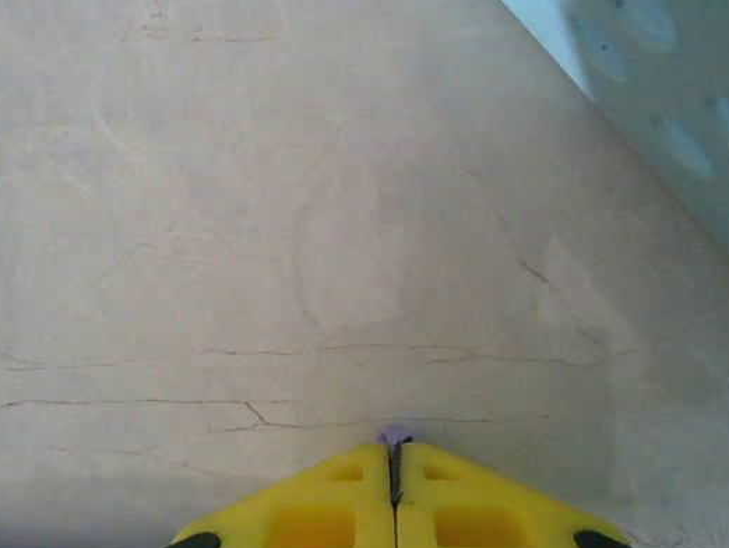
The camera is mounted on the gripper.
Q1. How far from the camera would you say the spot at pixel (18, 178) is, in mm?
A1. 99 millimeters

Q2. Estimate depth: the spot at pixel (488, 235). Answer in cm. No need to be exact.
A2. 9 centimeters

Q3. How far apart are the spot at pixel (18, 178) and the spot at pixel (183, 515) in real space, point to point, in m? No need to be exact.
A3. 0.07 meters

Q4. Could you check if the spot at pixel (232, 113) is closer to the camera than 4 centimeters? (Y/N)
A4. N

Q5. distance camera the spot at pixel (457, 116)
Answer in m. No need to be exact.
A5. 0.09 meters

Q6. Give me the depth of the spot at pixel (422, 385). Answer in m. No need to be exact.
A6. 0.09 meters

